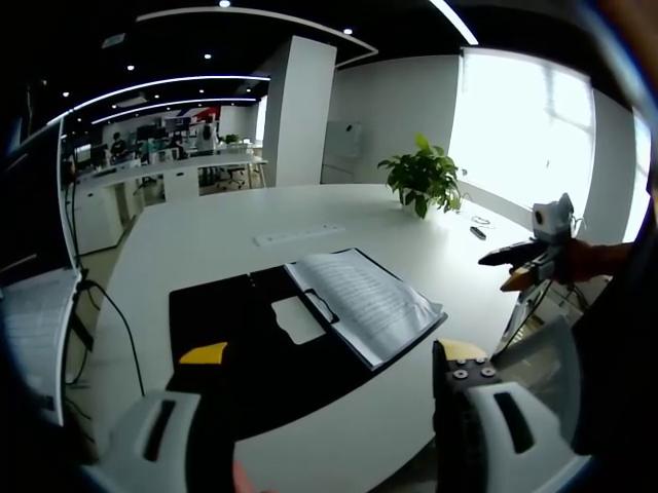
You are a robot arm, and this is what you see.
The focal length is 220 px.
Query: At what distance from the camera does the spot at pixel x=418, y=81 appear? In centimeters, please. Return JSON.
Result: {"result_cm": 212}
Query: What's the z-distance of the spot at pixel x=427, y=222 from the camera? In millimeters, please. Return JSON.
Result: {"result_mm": 916}
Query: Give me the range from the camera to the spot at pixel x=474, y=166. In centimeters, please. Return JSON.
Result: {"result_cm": 196}
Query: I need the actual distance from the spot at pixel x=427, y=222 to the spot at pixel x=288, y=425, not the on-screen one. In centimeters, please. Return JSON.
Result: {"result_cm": 93}
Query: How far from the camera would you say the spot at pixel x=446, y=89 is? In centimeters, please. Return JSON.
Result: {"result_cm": 188}
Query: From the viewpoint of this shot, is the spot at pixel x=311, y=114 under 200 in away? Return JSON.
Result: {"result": true}
